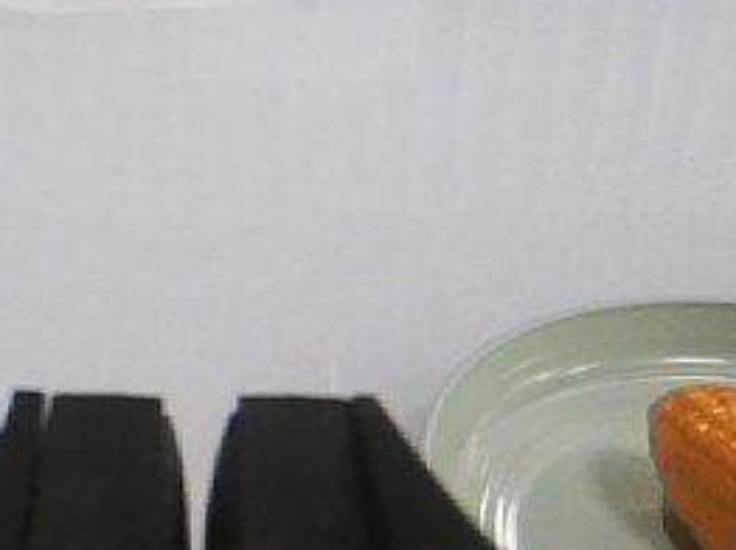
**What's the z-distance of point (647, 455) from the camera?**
41.3 centimetres or so.

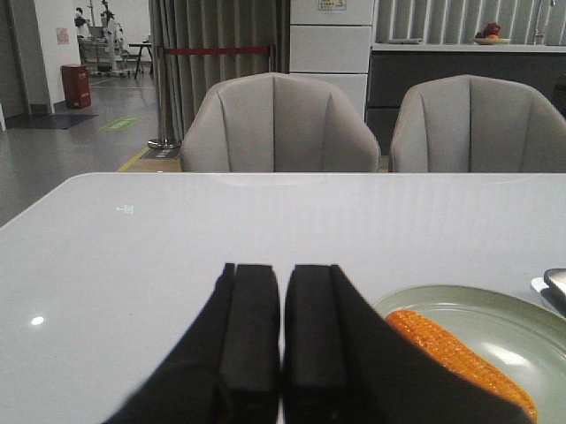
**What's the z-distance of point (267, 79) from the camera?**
117.2 centimetres or so.

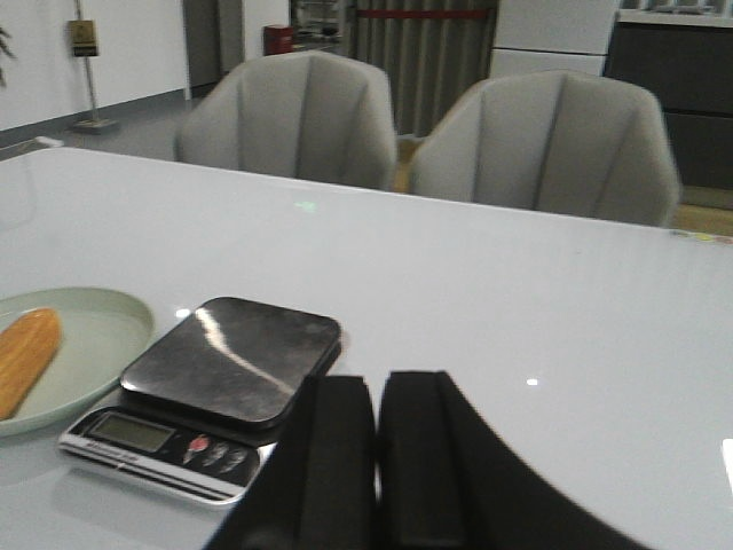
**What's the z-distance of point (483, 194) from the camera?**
116.6 centimetres or so.

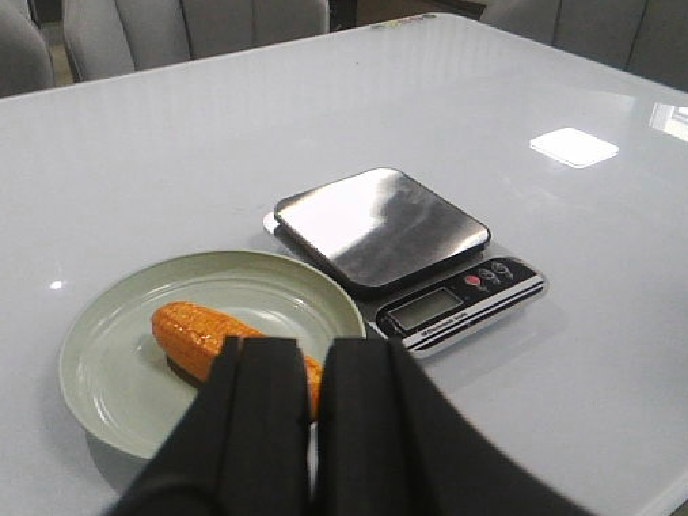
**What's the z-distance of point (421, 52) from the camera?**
99.9 centimetres or so.

